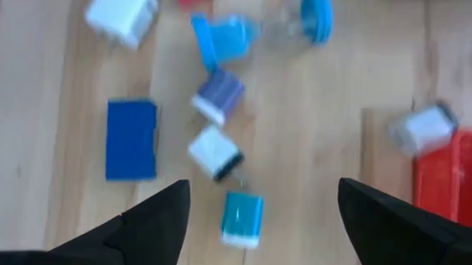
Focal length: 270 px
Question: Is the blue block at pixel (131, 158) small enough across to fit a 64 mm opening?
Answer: Yep.

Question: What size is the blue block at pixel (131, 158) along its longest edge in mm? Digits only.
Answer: 60

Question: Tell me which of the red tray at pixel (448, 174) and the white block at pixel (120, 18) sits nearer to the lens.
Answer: red tray

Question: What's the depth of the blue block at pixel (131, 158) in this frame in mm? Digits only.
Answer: 205

